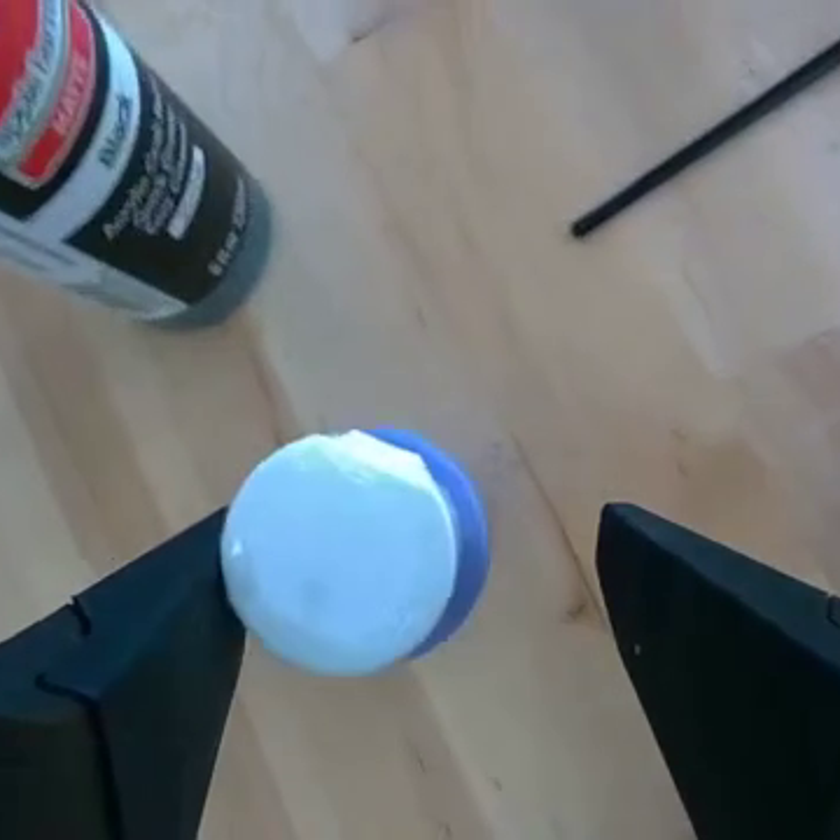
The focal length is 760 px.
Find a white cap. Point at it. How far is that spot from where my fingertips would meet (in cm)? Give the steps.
Where the fingertips would meet: at (446, 542), depth ≈ 10.9 cm
White cap: at (341, 537), depth ≈ 8.2 cm
Forward = object depth - fingertip depth = 8.2 - 10.9 = -2.7 cm
Right of the fingertips ≈ -1.4 cm
Down from the fingertips ≈ -0.5 cm
Total distance = √(forward² + right² + down²) = √((-2.7)² + (-1.4)² + (-0.5)²) = 3.1 cm
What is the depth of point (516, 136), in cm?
18.5
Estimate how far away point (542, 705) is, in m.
0.17
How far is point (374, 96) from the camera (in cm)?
19.5
